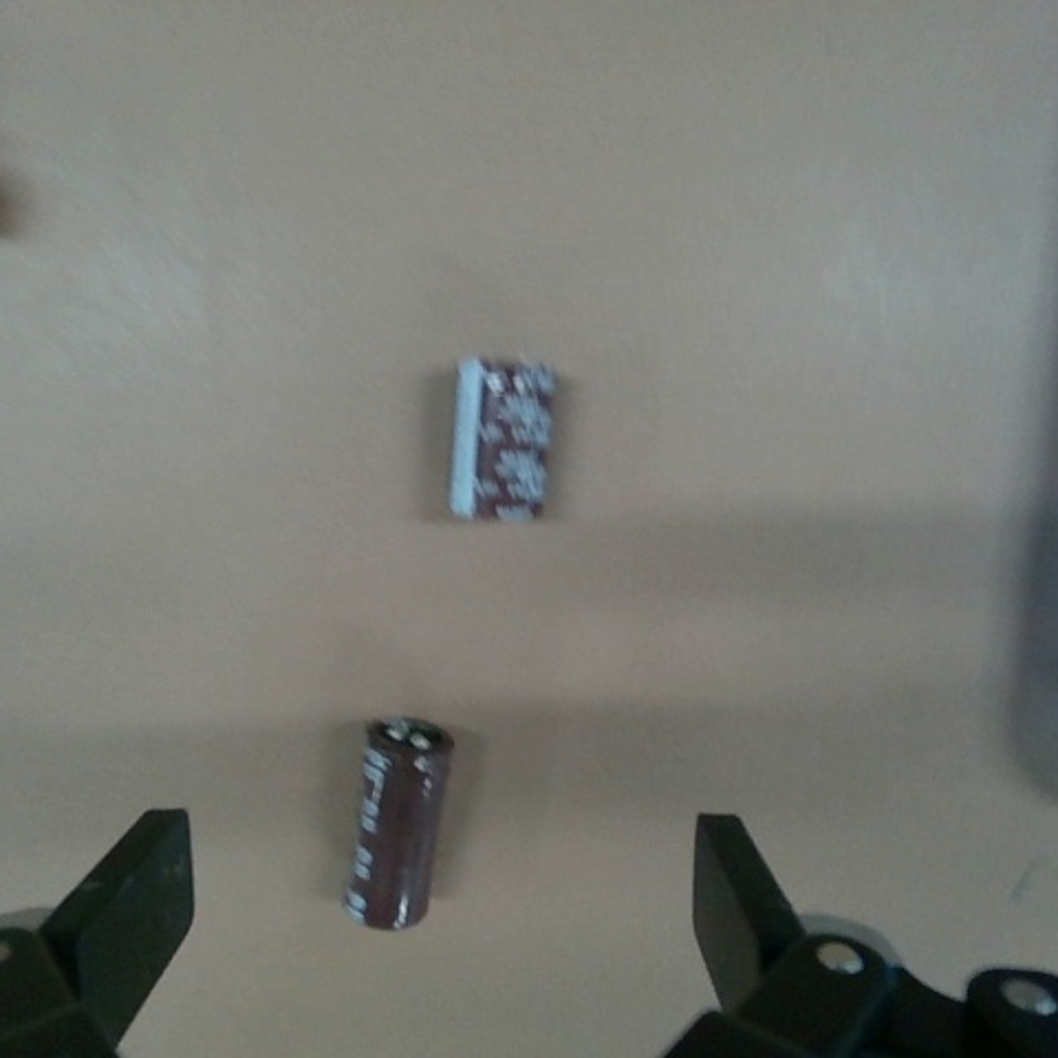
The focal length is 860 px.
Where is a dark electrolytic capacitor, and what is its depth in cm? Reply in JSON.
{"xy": [408, 750], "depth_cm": 26.7}
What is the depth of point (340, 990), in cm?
30.4
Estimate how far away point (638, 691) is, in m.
0.292
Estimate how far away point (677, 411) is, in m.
0.279
